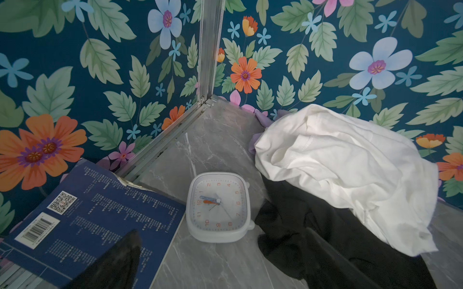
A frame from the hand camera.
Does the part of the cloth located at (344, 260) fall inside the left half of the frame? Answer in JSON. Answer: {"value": "no"}
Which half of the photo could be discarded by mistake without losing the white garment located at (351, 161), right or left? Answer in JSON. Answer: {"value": "left"}
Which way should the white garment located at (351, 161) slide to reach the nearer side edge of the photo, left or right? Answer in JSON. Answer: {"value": "right"}
